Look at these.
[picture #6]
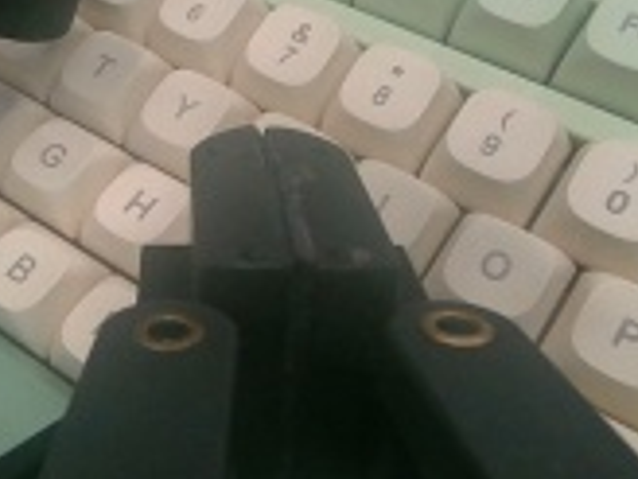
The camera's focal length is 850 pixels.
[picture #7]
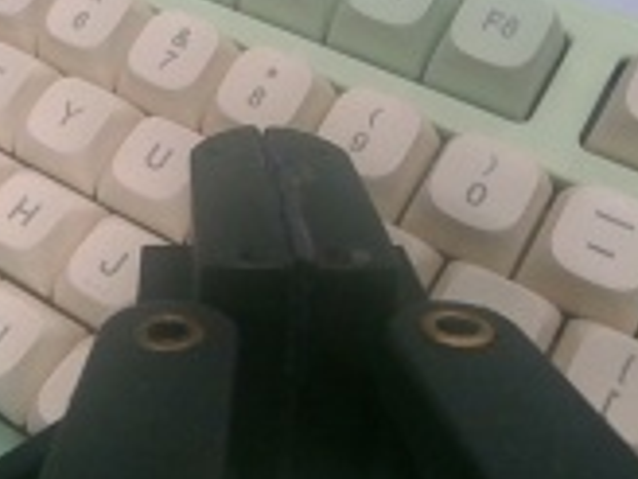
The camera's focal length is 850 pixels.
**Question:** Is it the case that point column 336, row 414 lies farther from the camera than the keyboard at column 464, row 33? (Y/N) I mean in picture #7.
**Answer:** N

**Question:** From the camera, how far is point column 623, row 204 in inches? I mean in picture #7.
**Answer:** That's 5.0 inches.

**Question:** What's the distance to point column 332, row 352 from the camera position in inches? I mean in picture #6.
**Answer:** It's 2.8 inches away.

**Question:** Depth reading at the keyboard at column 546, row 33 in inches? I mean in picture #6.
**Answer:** Estimated at 5.5 inches.

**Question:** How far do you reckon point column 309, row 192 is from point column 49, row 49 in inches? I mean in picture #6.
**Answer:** Straight line: 3.6 inches.

